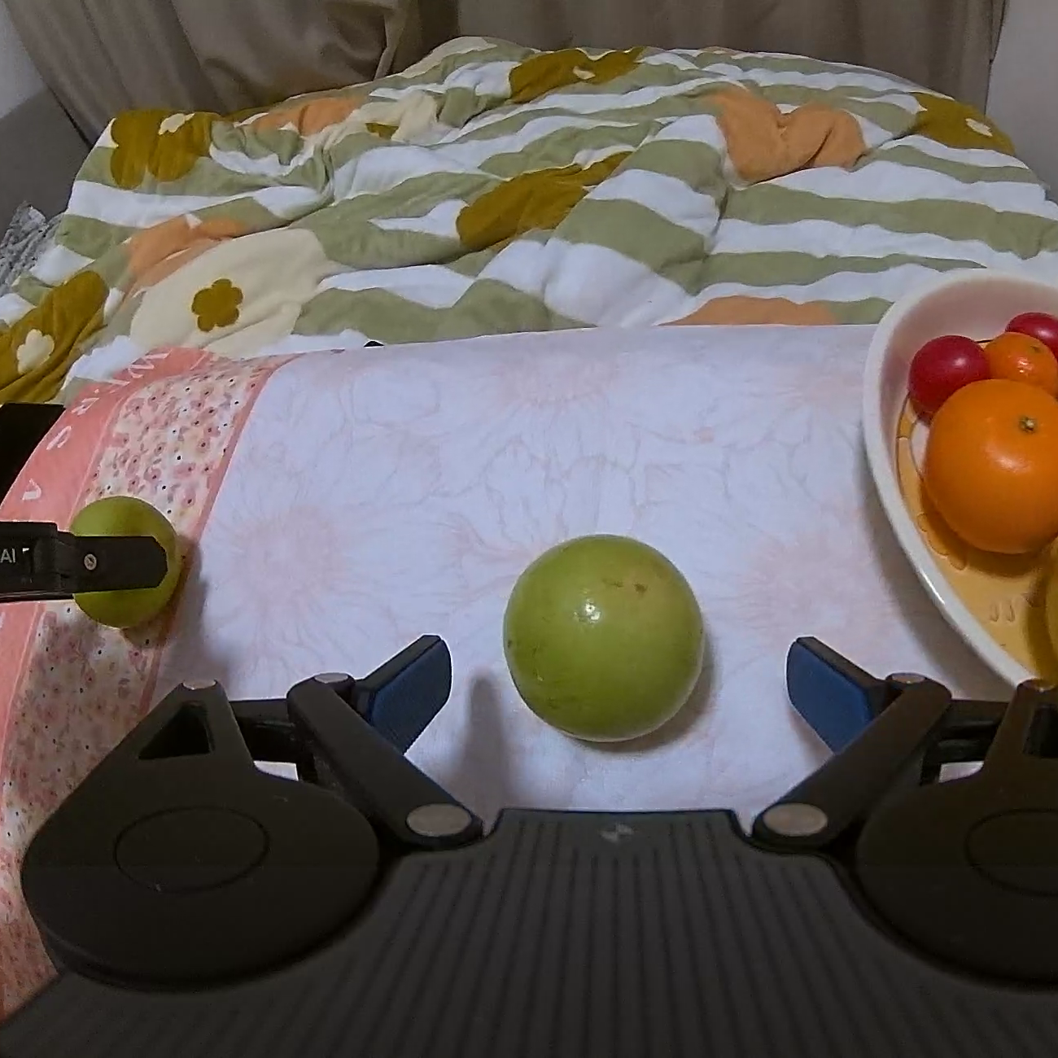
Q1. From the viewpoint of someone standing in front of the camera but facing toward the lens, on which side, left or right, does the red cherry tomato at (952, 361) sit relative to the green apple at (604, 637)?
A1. left

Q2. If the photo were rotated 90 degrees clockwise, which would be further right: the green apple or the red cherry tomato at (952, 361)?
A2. the red cherry tomato

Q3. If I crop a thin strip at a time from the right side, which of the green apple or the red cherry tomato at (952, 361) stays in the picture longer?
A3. the green apple

